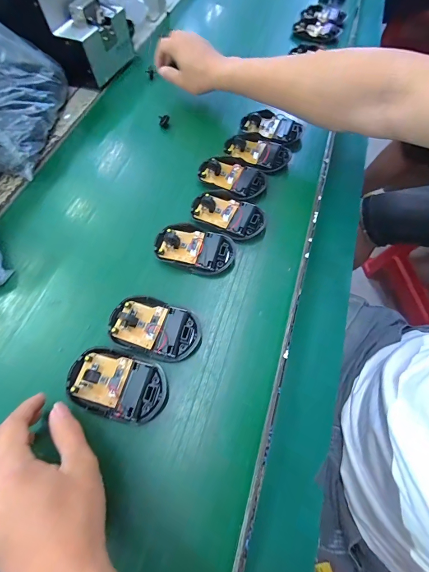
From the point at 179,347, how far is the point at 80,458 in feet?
0.399

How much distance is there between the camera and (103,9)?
1.514 ft

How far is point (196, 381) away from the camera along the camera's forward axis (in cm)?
29.6

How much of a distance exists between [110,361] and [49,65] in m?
0.486

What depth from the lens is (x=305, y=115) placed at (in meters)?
0.351

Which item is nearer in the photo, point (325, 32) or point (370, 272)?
point (325, 32)

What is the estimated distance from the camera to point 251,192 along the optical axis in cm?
38.2

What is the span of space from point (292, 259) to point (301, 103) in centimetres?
18.8

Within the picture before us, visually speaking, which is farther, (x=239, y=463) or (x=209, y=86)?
(x=209, y=86)

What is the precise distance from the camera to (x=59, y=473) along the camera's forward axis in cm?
21.0

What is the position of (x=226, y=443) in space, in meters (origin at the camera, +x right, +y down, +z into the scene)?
(0.011, 0.143, 0.278)

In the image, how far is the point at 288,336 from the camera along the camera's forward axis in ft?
1.038

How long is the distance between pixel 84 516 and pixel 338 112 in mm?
431

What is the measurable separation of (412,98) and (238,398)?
32.1 centimetres

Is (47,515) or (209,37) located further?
(209,37)

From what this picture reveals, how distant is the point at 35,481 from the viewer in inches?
7.86

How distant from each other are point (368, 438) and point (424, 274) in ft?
3.484

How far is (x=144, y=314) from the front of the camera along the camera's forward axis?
315 mm

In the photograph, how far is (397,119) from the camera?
28.1cm

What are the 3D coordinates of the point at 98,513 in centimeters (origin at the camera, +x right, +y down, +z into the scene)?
(-7.9, 15.4, 20.9)

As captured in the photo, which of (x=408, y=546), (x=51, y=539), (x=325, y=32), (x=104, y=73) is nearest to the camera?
(x=51, y=539)

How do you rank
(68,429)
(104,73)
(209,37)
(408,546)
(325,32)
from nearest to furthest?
(68,429)
(408,546)
(104,73)
(325,32)
(209,37)

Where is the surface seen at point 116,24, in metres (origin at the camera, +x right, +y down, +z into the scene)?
(-0.171, -0.459, 0.482)
